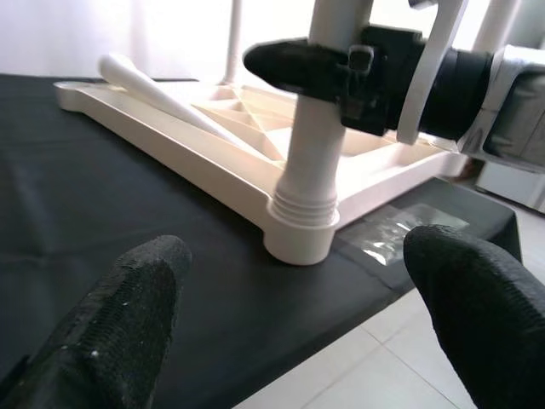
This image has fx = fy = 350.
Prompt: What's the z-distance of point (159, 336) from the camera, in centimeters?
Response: Somewhere near 7.6 centimeters.

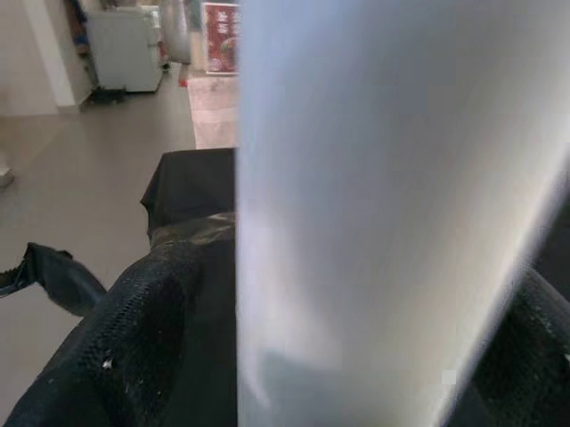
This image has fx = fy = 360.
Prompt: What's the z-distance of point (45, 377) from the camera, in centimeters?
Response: Somewhere near 6.1 centimeters.

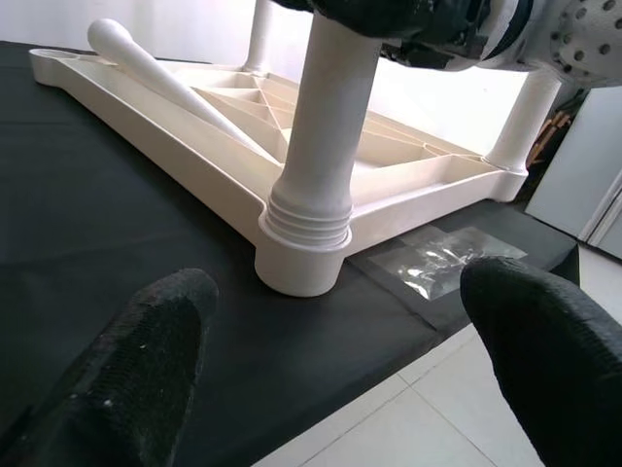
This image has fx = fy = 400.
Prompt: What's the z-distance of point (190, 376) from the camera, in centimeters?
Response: Somewhere near 8.0 centimeters.

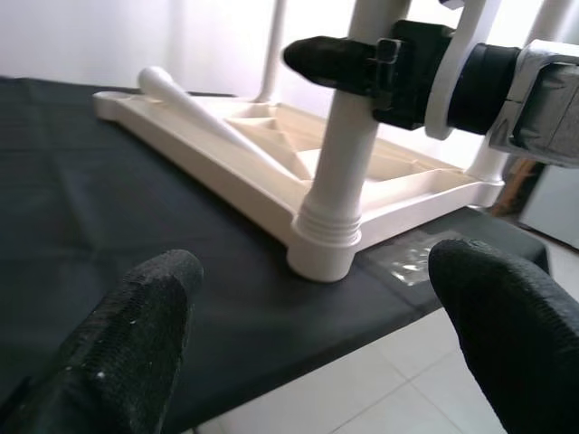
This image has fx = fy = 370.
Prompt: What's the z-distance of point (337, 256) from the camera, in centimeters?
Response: Somewhere near 25.2 centimeters.

